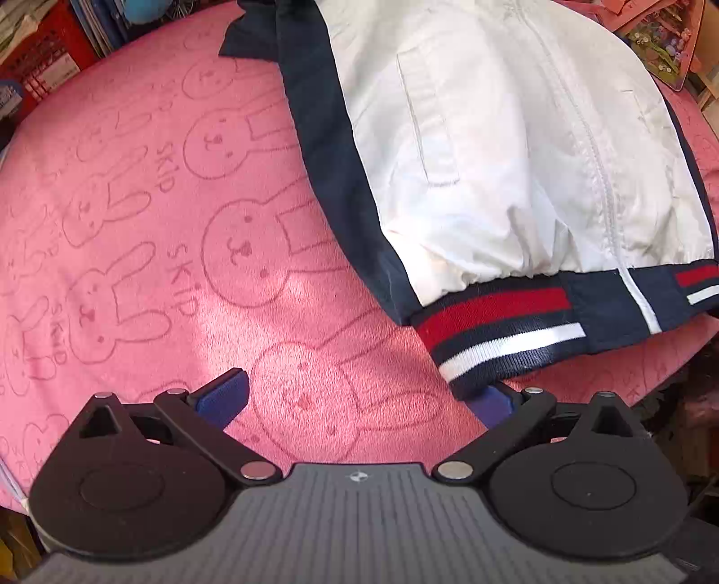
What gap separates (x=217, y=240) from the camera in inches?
8.47

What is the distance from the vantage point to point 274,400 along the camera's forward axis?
7.65 inches

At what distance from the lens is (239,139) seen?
0.236m

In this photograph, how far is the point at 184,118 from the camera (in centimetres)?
24.2

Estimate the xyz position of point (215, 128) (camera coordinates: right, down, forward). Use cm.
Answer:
(-12.1, -13.9, 23.9)

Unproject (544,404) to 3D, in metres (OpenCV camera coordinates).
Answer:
(0.054, 0.032, 0.084)

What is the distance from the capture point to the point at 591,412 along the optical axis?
73mm

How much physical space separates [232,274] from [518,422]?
0.621ft

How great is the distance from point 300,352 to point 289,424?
46mm

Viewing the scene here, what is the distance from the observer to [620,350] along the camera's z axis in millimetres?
205

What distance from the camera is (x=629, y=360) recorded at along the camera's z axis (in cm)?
20.4

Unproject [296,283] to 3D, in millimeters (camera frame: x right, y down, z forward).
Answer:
(-40, -7, 211)

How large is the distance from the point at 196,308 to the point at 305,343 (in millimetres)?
78

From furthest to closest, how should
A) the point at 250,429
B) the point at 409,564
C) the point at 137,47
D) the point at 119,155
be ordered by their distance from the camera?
1. the point at 137,47
2. the point at 119,155
3. the point at 250,429
4. the point at 409,564

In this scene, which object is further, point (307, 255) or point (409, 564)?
point (307, 255)

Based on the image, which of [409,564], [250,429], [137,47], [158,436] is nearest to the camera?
[409,564]

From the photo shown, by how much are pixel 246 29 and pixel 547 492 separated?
0.388m

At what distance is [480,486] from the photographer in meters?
0.058

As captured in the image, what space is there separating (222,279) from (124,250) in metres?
0.093

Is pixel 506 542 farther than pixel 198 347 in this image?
No

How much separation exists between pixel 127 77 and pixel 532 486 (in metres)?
0.474

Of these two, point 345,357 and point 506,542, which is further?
point 345,357

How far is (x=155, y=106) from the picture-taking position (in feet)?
0.809
